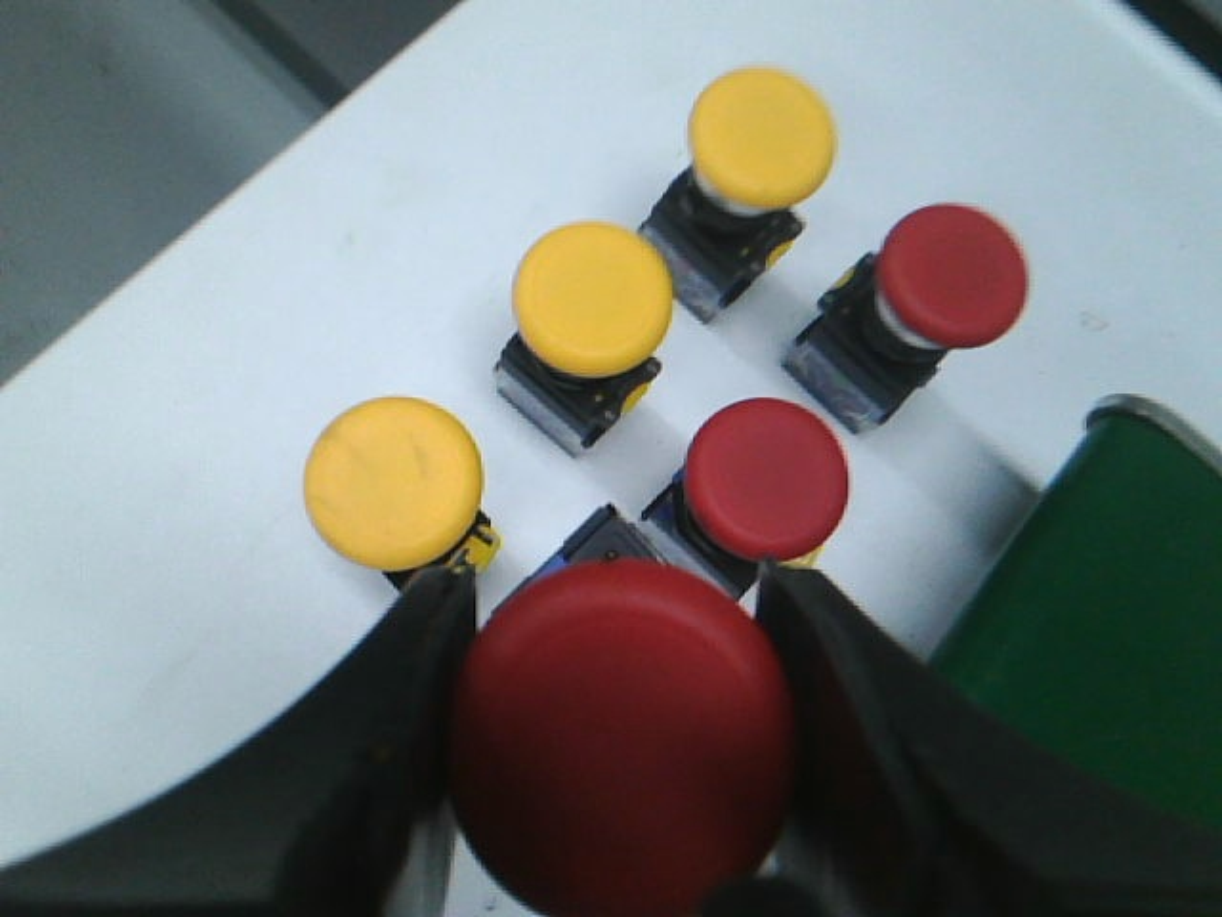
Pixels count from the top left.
Which is it for the yellow button seen at (592, 285) to reach the red button seen at (621, 736): farther from the camera, or closer to it? Closer.
Fingers open to 2 centimeters. Is the yellow button seen at (592, 285) narrow enough for them? No.
Regarding the picture, is the red button seen at (621, 736) down or up from the yellow button seen at (592, 285)? Down.
